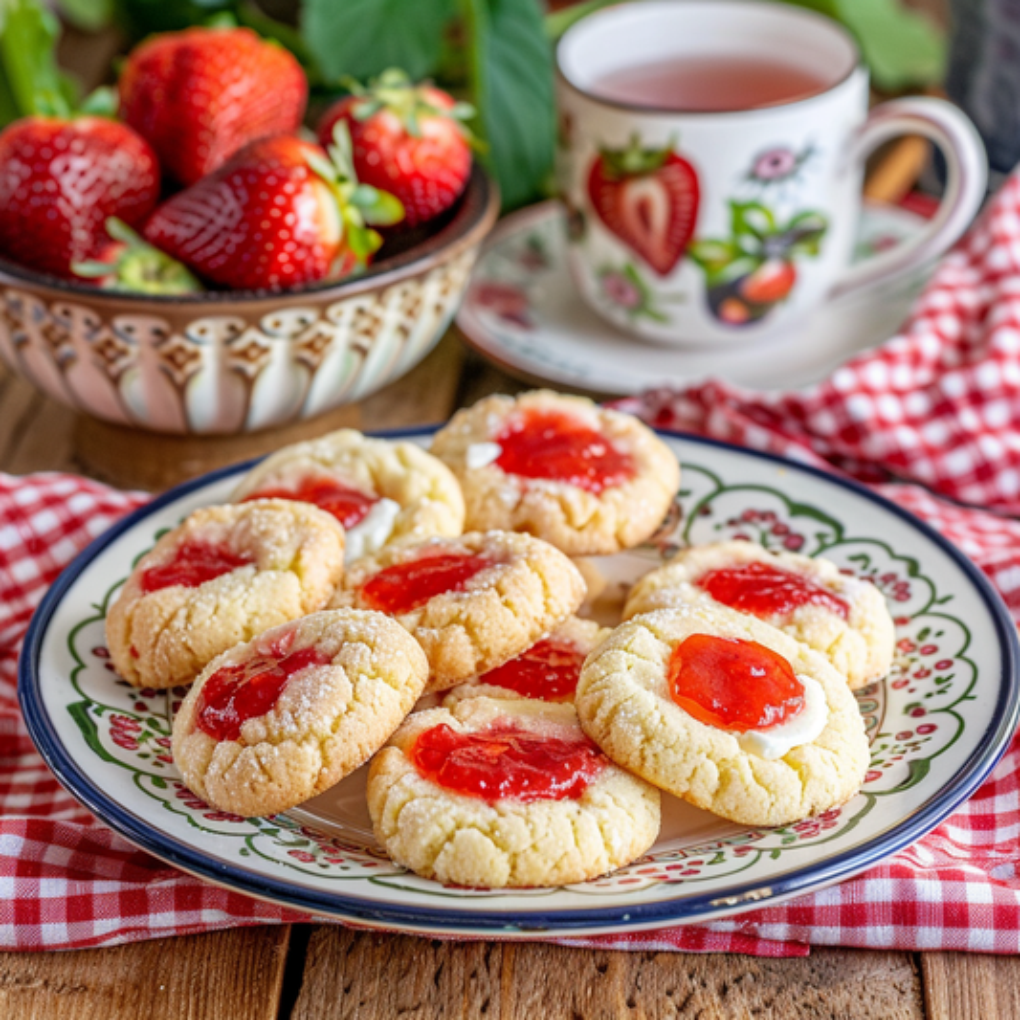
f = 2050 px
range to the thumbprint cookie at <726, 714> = 40 centimeters
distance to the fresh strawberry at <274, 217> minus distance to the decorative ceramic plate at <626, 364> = -8 centimeters
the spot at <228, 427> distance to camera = 53 centimeters
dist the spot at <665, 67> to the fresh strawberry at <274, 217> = 15 centimeters
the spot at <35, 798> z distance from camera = 44 centimeters
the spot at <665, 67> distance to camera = 60 centimeters
